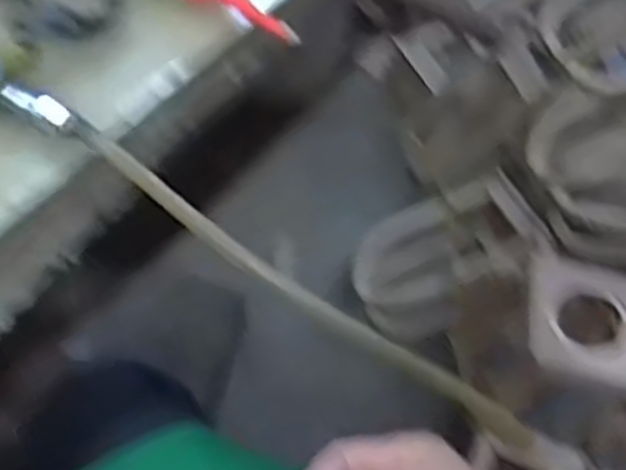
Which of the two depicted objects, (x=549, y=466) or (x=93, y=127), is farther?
(x=549, y=466)

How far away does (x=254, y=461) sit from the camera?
55.4 centimetres

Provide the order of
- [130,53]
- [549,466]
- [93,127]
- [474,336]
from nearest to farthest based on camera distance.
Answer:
[93,127] < [130,53] < [549,466] < [474,336]

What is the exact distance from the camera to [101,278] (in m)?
1.048

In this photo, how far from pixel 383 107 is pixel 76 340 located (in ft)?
1.959

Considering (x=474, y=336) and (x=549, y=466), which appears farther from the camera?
(x=474, y=336)

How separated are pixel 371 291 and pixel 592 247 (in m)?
0.285

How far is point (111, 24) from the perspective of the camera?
1.814 ft

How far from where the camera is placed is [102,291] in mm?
1048

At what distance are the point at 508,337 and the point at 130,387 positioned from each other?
24.28 inches

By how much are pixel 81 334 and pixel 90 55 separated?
1.824ft

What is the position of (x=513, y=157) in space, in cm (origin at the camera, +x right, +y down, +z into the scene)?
(28.6, -11.3, 123.7)

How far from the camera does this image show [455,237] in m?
1.112

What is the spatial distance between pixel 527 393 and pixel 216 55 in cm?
71.9

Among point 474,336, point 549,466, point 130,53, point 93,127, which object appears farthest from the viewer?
point 474,336

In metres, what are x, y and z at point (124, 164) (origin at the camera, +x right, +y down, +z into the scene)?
(-0.110, -0.041, 0.485)

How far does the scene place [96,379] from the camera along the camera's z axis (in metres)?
0.592

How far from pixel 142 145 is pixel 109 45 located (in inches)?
2.84

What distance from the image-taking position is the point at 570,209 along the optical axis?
106.1 cm

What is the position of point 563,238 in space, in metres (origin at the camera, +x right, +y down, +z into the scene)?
(0.317, 0.003, 1.105)

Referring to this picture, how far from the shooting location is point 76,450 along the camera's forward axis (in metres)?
0.566

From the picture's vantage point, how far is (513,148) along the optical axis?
1.244 m
